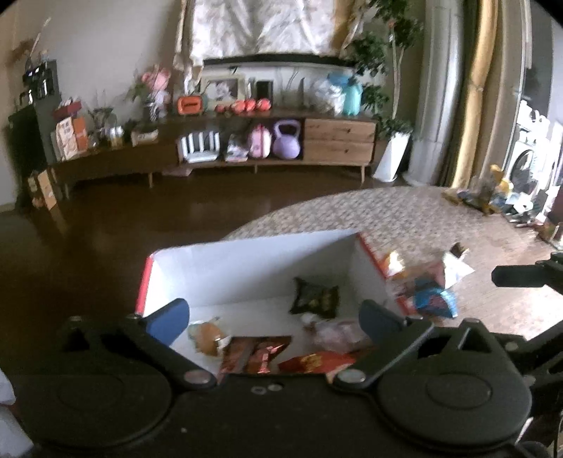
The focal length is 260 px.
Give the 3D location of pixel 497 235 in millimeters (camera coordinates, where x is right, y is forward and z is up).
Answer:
(605, 524, 13)

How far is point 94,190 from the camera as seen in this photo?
1.77 m

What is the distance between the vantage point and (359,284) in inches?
13.73

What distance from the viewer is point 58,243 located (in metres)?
1.27

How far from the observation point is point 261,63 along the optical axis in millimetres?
1524

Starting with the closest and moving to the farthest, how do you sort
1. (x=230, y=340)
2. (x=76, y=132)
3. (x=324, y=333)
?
(x=324, y=333)
(x=230, y=340)
(x=76, y=132)

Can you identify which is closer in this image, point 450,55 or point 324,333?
point 324,333

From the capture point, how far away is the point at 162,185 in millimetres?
1777

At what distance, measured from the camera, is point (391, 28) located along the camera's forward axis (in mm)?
1208

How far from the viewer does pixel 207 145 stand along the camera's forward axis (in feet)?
5.75

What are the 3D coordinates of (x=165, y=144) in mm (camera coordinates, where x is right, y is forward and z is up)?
(-734, 1555, 632)

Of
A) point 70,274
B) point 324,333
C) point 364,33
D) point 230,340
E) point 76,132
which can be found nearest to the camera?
point 324,333

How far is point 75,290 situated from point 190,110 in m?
1.30

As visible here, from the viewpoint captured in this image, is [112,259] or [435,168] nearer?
[112,259]

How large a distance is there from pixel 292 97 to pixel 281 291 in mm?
1780

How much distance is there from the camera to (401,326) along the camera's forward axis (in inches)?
3.51

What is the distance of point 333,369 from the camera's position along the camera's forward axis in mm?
225

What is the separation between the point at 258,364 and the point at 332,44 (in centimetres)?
190.9

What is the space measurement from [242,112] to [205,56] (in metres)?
0.51

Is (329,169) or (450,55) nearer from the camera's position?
(450,55)

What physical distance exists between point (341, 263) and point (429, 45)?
6.302ft

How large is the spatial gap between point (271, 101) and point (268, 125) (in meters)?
0.22

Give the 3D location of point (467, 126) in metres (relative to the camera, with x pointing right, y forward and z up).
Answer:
(1.332, 1.336, 0.792)
